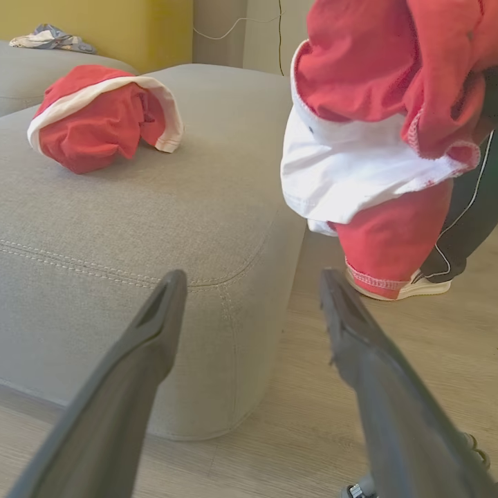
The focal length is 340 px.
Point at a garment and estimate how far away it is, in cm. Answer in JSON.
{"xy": [106, 108], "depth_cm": 37.4}
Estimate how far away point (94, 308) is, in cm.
32.1
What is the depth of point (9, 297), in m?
0.335
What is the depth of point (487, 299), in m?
0.883
